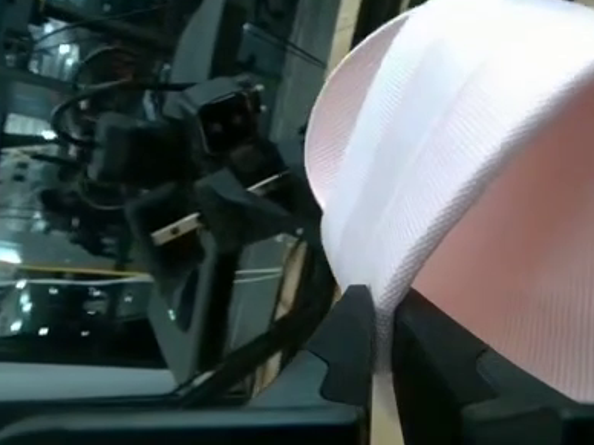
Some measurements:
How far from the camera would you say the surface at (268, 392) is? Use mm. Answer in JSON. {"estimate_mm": 63}
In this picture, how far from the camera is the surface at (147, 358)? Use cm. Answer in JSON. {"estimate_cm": 343.3}
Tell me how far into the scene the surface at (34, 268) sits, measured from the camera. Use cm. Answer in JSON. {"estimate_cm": 315.6}
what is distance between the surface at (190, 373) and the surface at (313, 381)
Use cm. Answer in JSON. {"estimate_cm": 89.5}
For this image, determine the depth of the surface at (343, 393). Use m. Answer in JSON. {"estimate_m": 0.061}
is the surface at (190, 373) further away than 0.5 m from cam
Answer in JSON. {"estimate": true}
